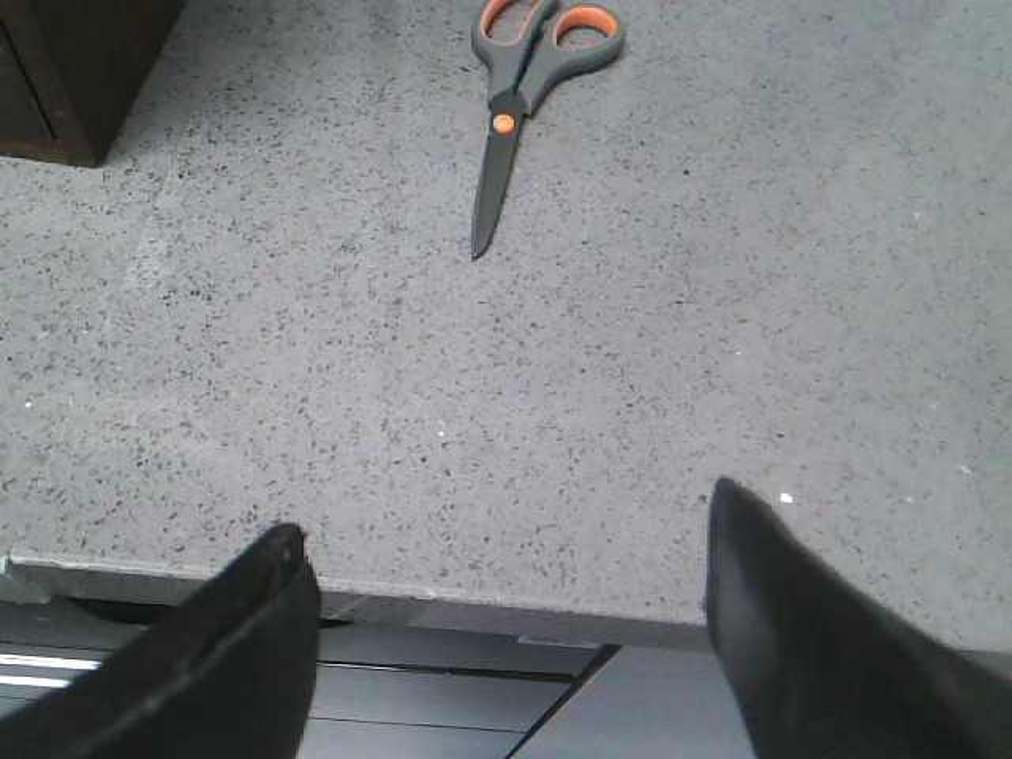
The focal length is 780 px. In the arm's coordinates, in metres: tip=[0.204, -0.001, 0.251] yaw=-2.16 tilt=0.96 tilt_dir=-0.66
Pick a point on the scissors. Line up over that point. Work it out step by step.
Scissors: pixel (528, 64)
Spot straight below the gripper: (480, 739)
Offset right in the picture ≈ 0.023 m
Offset up in the picture ≈ 0.318 m
Picture right, in the arm's axes = (cos(yaw), sin(yaw)) = (cos(-2.16), sin(-2.16)) = (-0.556, -0.831)
Picture up, in the arm's axes = (-sin(yaw), cos(yaw)) = (0.831, -0.556)
Move = offset right × picture right + offset up × picture up = 0.023 × (-0.556, -0.831) + 0.318 × (0.831, -0.556) = (0.251, -0.196) m
Goal = tip + move = (0.204, -0.001) + (0.251, -0.196) = (0.455, -0.197) m
Distance to move = √(0.251² + (-0.196)²) = 0.318 m
Lined up before moving (within 0.02 m)? 0.318 ≥ 0.02, so no
